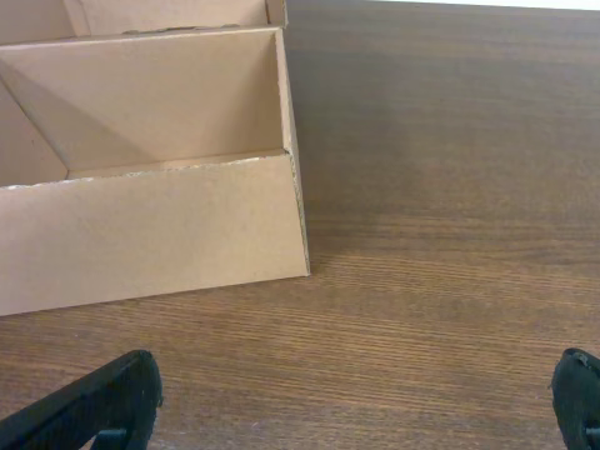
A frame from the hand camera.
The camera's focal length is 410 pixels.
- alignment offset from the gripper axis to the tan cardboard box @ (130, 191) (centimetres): 10.7 to the left, 0.4 up
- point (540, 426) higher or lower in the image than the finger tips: lower
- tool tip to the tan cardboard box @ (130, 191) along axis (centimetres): 10.4
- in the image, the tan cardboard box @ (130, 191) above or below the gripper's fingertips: above
